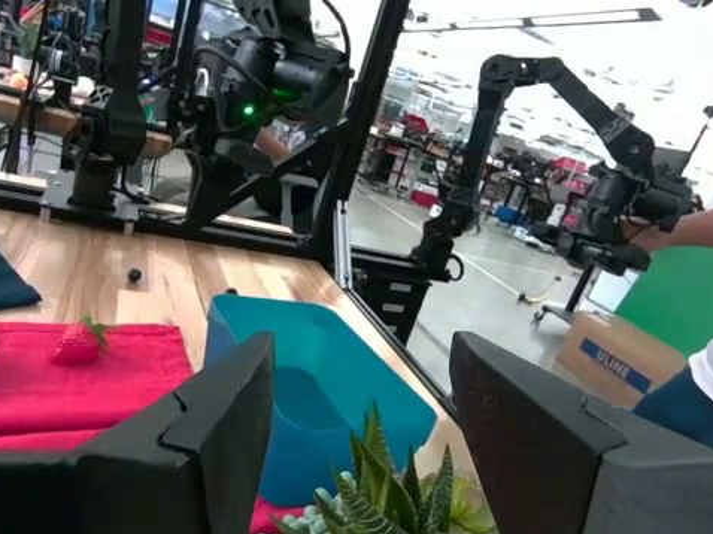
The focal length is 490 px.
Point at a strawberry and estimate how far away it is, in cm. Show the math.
Position in the image: (81, 345)
Endpoints: (70, 364), (95, 322)
Size in the image = √((95 − 70)² + (364 − 322)²) = 49 px
Actual size ≈ 3.8 cm
Depth = focal length × actual size / size in the image = 490 × 3.8 / 49 = 38.0 cm
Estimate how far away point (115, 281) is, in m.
0.553
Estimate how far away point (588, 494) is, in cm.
6.1
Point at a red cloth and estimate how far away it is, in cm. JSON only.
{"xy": [29, 404], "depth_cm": 32.5}
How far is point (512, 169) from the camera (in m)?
4.418
